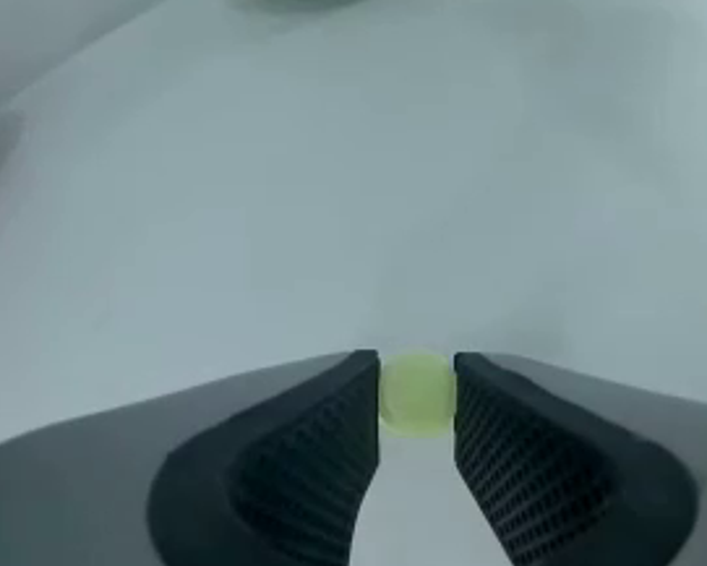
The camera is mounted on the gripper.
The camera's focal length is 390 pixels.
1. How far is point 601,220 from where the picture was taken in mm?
167 millimetres
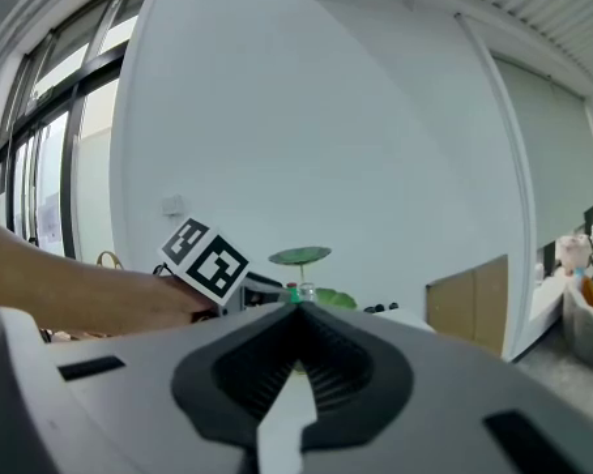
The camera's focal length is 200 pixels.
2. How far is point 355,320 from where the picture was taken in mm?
90 millimetres
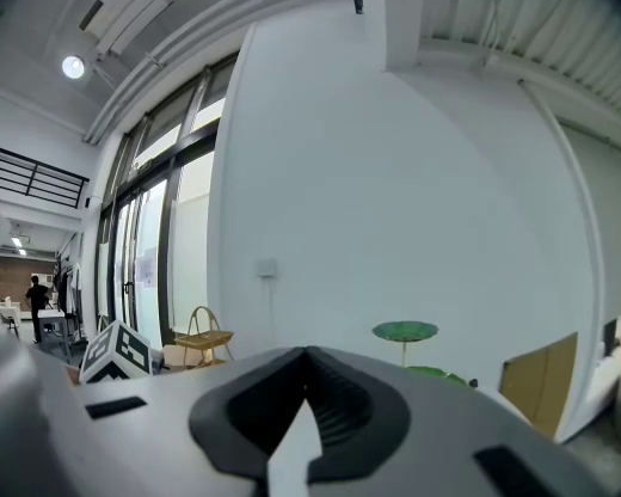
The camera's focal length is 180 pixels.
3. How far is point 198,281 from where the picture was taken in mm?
1327 millimetres
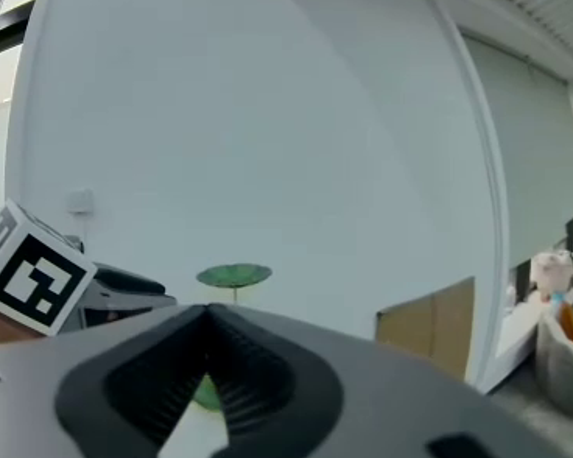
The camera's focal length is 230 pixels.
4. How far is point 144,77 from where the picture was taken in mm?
641 millimetres
